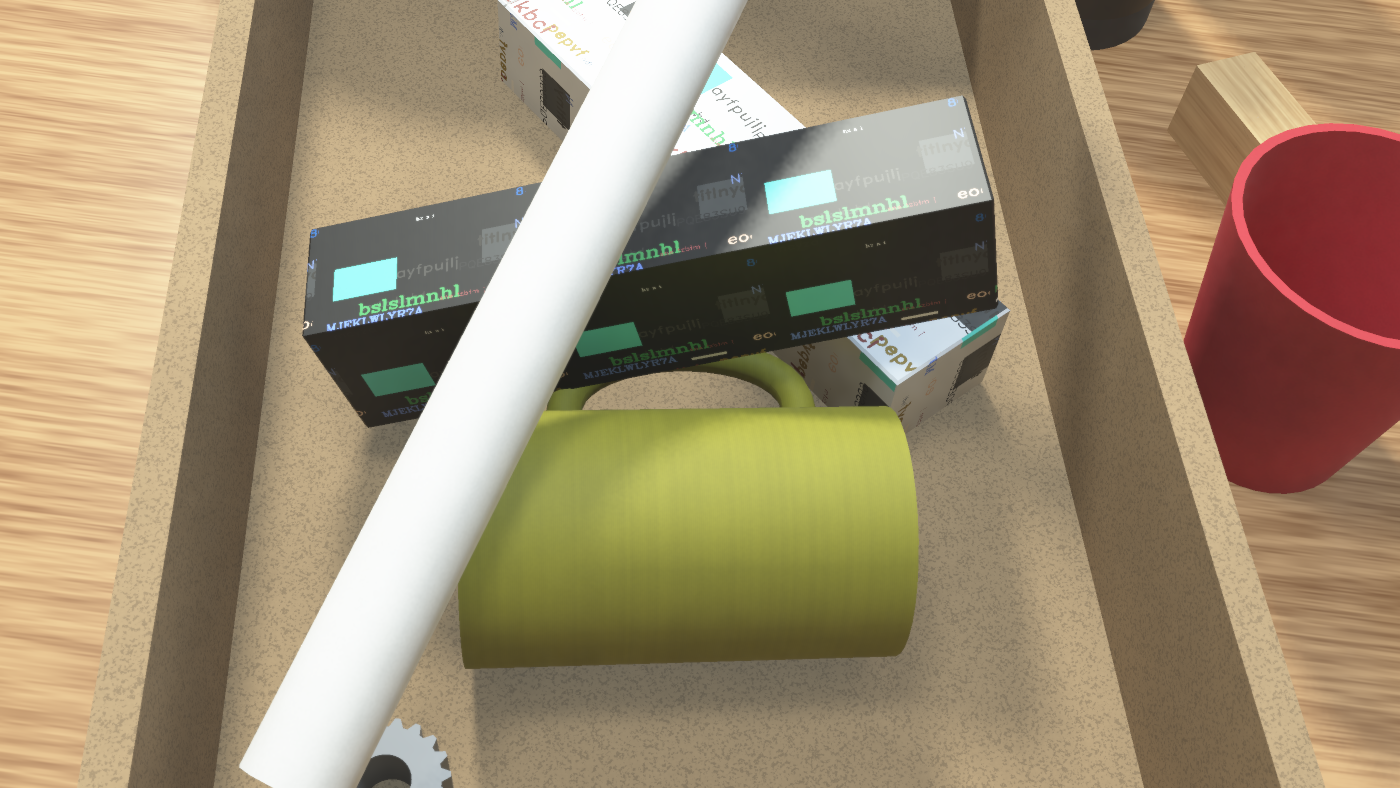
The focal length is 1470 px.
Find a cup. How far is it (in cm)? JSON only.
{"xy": [1281, 349], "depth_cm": 39.2}
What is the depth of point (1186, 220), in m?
0.514
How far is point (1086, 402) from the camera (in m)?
0.428
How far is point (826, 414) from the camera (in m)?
0.378
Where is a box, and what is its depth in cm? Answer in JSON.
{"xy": [687, 260], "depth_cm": 37.0}
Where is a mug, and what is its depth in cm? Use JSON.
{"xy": [698, 534], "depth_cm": 35.3}
